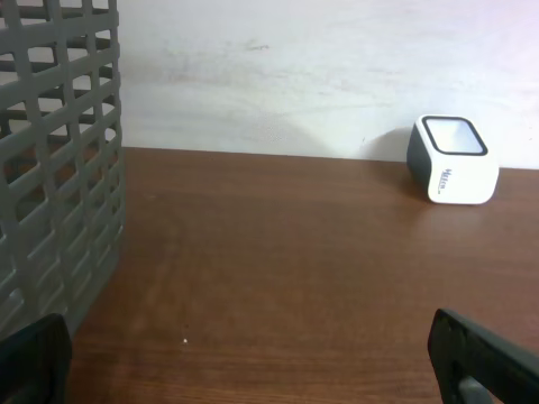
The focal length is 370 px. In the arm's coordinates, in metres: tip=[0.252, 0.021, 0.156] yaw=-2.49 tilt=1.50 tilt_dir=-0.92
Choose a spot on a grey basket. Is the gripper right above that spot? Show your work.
Grey basket: pixel (45, 200)
Where the gripper would land: below the picture
Error right in the picture: about -0.118 m
Error up in the picture: about 0.115 m
Picture right, in the arm's axes = (cos(yaw), sin(yaw)) = (cos(-2.49), sin(-2.49)) = (-0.795, -0.606)
Picture up, in the arm's axes = (-sin(yaw), cos(yaw)) = (0.606, -0.795)
Move = error right * picture right + error up * picture up = -0.118 * (-0.795, -0.606) + 0.115 * (0.606, -0.795) = (0.164, -0.020) m
New position = tip + move = (0.252, 0.021) + (0.164, -0.020) = (0.416, 0.001) m
Length of the move = sqrt(0.164^2 + (-0.020)^2) = 0.165 m
Lined up (within 0.02 m)? 0.165 >= 0.02, so no
